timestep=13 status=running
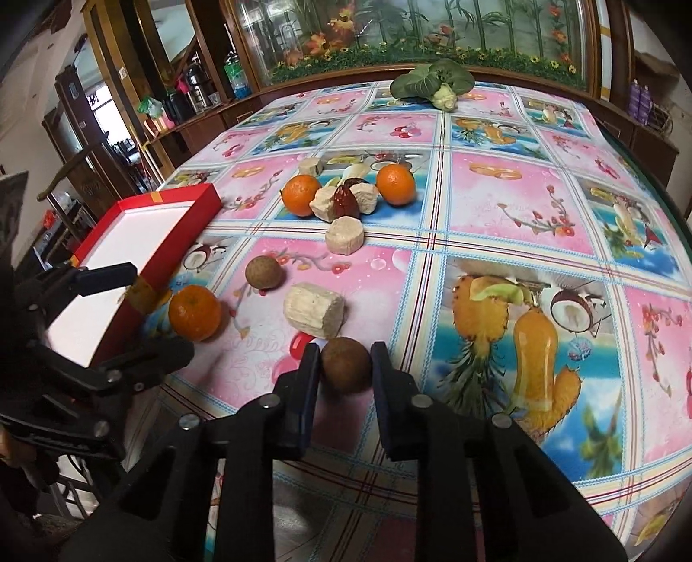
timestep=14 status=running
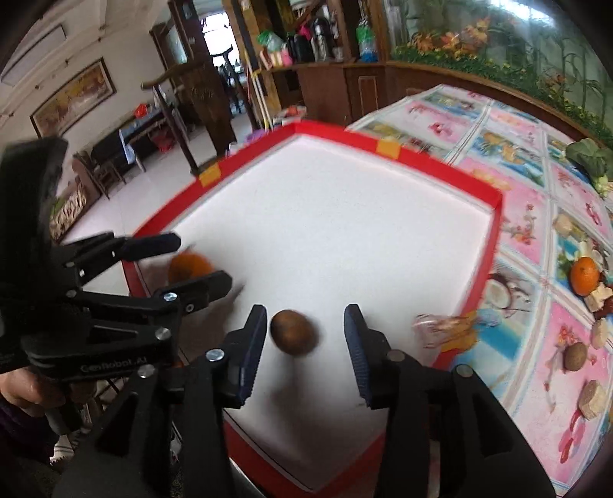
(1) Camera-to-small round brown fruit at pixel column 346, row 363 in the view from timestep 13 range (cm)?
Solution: 10.9
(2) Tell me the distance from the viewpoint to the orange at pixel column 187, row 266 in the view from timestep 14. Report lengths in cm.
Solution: 15.0
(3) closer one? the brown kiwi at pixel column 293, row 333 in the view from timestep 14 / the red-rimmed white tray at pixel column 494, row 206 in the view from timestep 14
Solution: brown kiwi
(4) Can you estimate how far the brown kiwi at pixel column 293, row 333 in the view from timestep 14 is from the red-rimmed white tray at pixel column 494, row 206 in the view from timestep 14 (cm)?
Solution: 19.5
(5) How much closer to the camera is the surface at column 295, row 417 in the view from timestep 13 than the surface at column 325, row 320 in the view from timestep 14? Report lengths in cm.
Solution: 6.5
